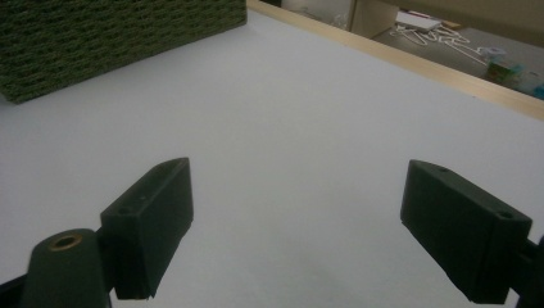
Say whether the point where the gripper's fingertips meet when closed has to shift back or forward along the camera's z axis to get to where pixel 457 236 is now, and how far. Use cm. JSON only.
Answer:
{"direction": "back", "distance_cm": 3.4}

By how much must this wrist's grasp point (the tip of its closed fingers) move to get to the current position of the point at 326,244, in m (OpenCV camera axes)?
(0.034, 0.064, 0.106)

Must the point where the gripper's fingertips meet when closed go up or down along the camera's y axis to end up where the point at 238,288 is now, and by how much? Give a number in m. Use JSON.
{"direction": "down", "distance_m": 0.088}

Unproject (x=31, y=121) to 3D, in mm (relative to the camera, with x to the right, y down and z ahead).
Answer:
(-279, -38, 322)

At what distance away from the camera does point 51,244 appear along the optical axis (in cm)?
6.2

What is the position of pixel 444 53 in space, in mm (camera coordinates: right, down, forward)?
(1130, -658, 1809)

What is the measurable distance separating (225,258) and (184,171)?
0.136 meters

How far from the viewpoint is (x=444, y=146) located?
293 mm

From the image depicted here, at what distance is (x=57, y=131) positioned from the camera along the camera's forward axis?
31.0 cm

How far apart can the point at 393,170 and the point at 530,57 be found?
83.96 inches

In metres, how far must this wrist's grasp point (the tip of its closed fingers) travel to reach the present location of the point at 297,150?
0.178

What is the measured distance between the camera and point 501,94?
0.393m

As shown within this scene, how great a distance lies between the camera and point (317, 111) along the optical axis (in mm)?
334

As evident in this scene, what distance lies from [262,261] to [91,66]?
0.355 m

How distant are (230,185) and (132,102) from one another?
0.188m

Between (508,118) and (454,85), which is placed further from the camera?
(454,85)

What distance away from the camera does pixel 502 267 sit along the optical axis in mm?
70

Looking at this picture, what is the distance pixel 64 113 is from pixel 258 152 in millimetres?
243

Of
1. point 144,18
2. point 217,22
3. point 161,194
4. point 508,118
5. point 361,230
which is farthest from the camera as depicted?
point 217,22

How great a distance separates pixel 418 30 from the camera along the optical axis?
6.598 ft

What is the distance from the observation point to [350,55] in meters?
0.431

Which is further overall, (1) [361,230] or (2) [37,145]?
(2) [37,145]

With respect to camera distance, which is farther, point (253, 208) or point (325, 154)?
point (325, 154)

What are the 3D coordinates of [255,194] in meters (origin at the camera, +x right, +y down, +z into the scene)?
(-0.014, 0.036, 0.251)

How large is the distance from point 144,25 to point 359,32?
1.714 metres

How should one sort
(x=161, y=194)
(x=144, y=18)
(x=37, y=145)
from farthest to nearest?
(x=144, y=18)
(x=37, y=145)
(x=161, y=194)

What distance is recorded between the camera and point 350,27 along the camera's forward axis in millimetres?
1735
